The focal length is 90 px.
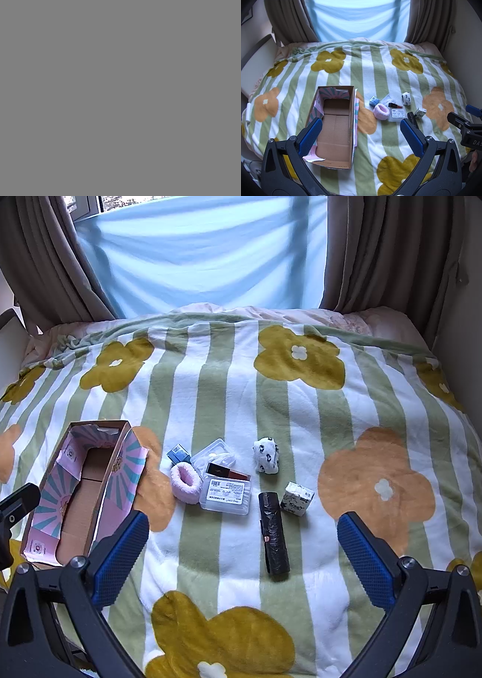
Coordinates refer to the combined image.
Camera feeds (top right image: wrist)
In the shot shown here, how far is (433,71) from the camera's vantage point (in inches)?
20.26

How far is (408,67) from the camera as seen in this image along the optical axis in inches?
22.18

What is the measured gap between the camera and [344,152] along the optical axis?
1.005ft

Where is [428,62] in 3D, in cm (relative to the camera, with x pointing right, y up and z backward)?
(54.4, 25.2, -58.7)

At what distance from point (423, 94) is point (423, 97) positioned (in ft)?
0.08

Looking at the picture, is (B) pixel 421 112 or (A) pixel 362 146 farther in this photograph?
(B) pixel 421 112

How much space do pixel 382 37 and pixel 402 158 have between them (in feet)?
3.76

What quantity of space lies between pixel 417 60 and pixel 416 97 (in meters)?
0.31

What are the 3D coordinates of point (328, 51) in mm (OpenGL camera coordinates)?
(-268, 328, -660)

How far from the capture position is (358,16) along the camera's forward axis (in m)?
0.75

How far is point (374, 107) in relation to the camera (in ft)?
1.46

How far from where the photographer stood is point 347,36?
936 mm

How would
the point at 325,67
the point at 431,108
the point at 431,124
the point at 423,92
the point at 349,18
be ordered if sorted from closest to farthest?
1. the point at 431,124
2. the point at 431,108
3. the point at 423,92
4. the point at 325,67
5. the point at 349,18

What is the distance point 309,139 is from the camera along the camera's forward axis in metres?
0.08

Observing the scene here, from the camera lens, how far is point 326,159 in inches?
10.74

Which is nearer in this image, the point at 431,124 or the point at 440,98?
the point at 431,124

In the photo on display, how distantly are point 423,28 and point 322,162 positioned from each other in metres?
1.26
